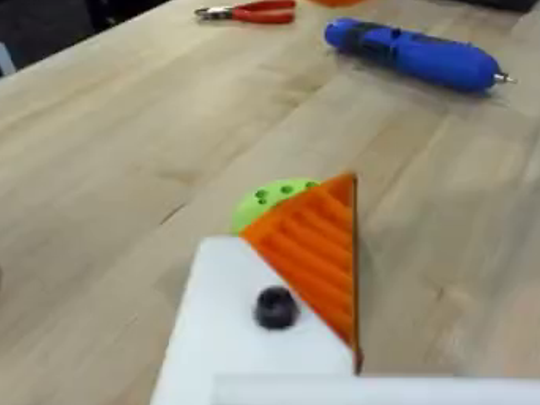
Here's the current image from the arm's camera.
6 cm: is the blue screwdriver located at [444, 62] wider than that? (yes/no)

No.

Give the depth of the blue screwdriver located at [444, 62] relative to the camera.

58.1 cm.

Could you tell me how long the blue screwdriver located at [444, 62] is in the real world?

21.7 cm.

